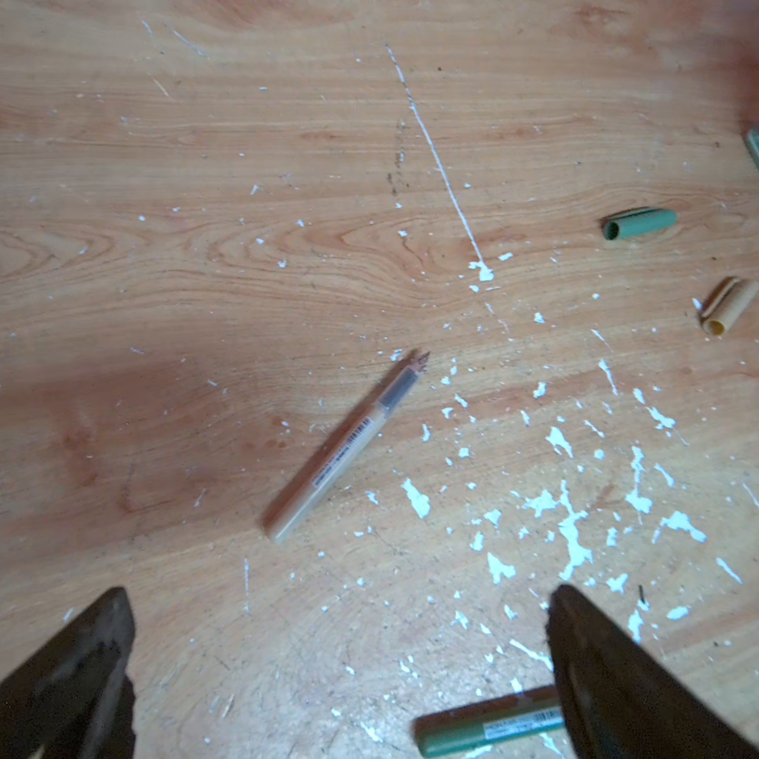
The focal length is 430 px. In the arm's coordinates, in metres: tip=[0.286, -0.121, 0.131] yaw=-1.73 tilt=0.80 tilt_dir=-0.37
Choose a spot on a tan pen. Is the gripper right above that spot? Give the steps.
Tan pen: at (305, 496)
Spot straight below the gripper: (282, 556)
Offset right in the image ~ 0.009 m
Offset up in the image ~ 0.026 m
Image right, in the arm's axes = (cos(yaw), sin(yaw)) = (cos(-1.73), sin(-1.73)) = (-0.159, -0.987)
Image up, in the arm's axes = (-sin(yaw), cos(yaw)) = (0.987, -0.159)
Move = offset right * image right + offset up * image up = 0.009 * (-0.159, -0.987) + 0.026 * (0.987, -0.159) = (0.024, -0.013) m
Target = tip + move = (0.286, -0.121) + (0.024, -0.013) = (0.310, -0.134) m
Length of the move = sqrt(0.024**2 + (-0.013)**2) = 0.027 m
Lined up (within 0.02 m)? 0.027 >= 0.02, so no
